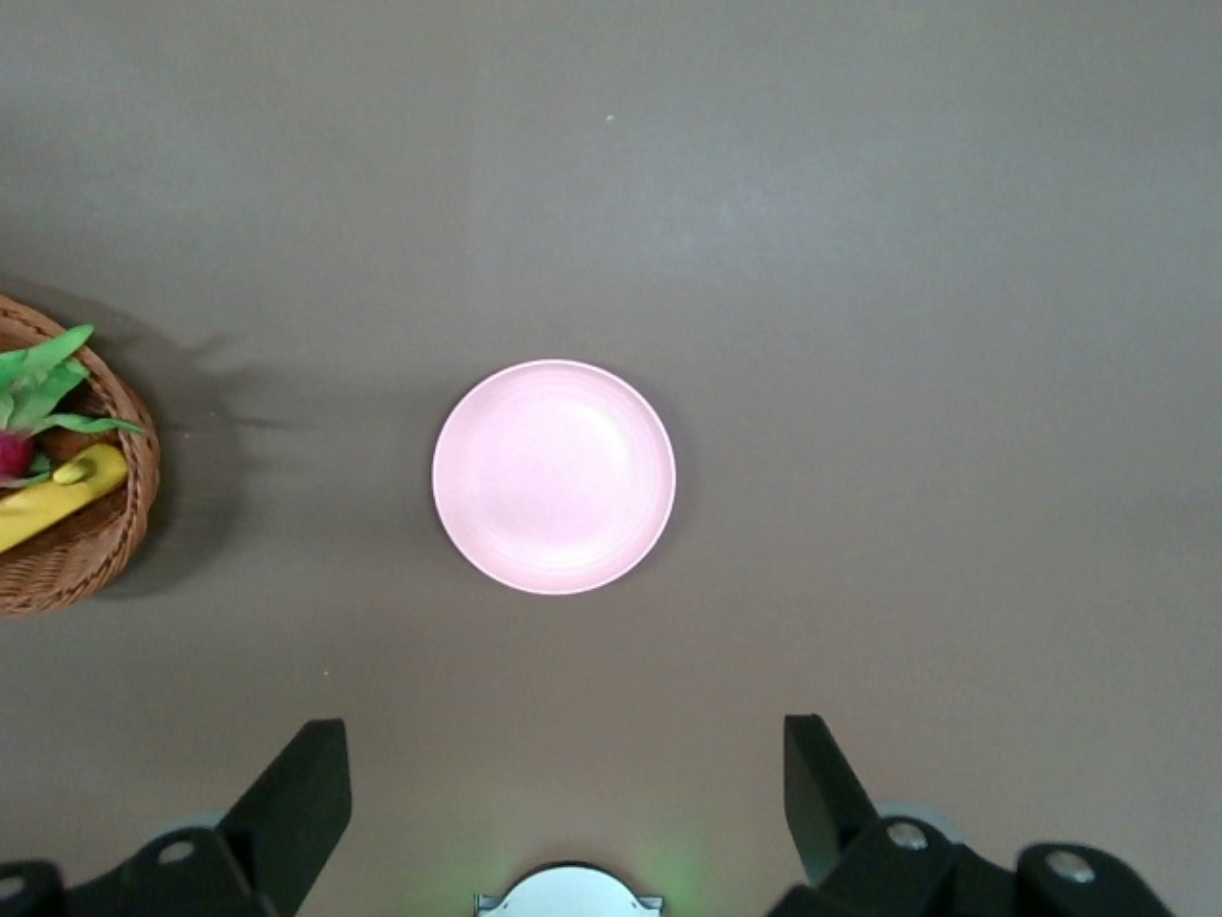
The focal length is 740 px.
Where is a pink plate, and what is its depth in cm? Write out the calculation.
Pixel: (554, 459)
Edge pixels: (434, 476), (674, 476)
Apparent size = 674 - 434 = 240 px
Real size ~ 19.7 cm
Depth = focal length * real size / apparent size = 740 * 19.7 / 240 = 60.7 cm
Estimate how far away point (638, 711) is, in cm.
67.9
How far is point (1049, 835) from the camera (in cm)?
72.5
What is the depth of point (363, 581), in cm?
64.2
